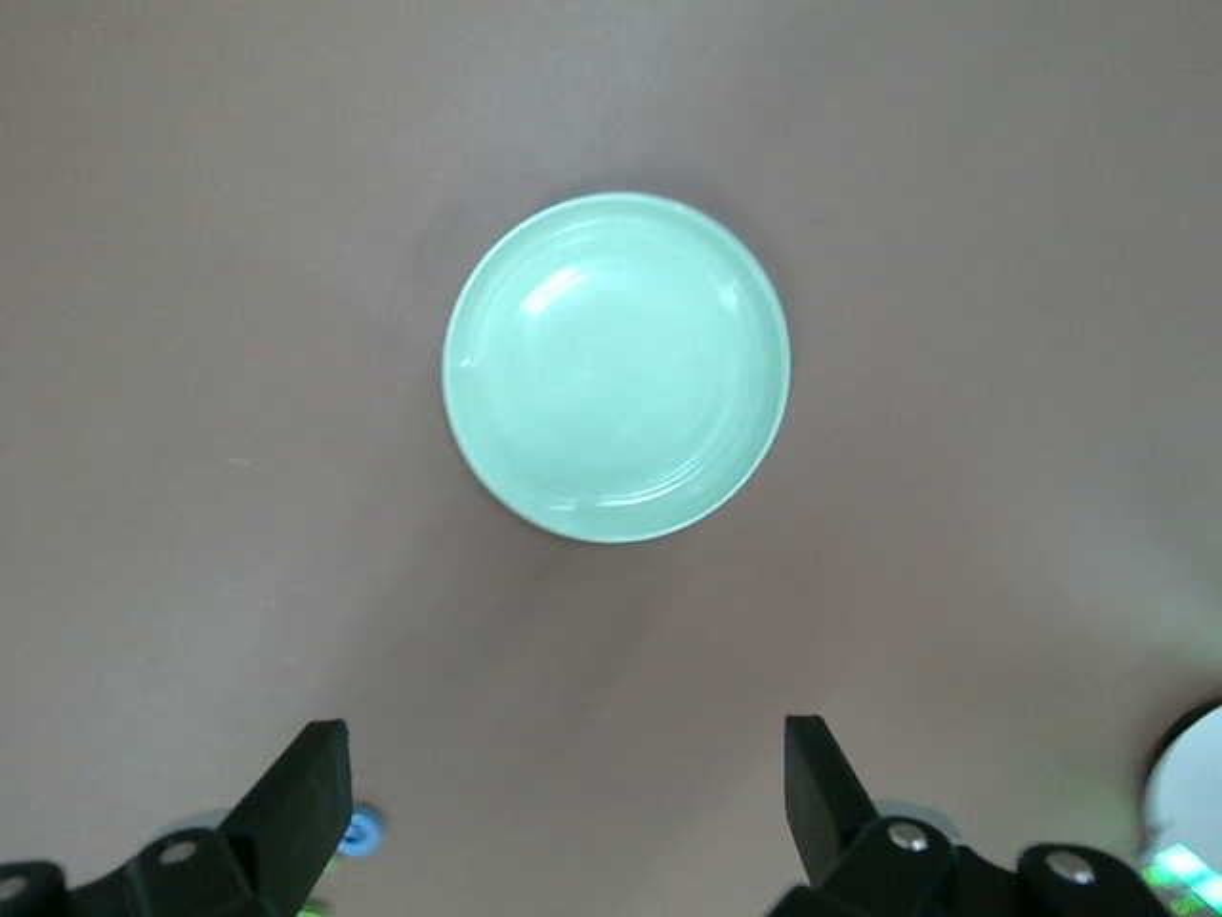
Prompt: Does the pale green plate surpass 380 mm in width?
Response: no

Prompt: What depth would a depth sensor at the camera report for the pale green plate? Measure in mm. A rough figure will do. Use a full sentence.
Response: The pale green plate appears at a camera distance of 443 mm.

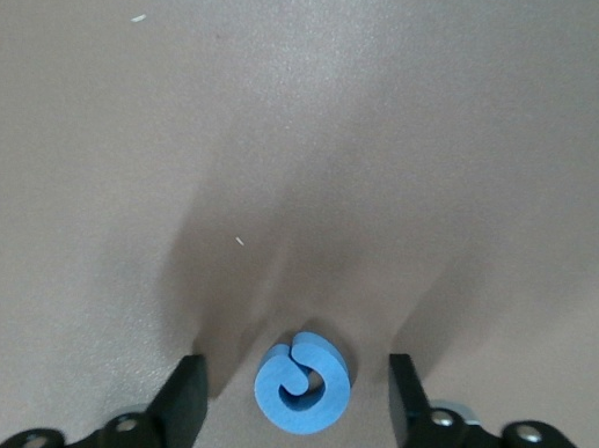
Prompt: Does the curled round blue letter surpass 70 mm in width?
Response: no

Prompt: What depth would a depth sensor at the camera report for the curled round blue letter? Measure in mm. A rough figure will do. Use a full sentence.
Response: The curled round blue letter appears at a camera distance of 150 mm.

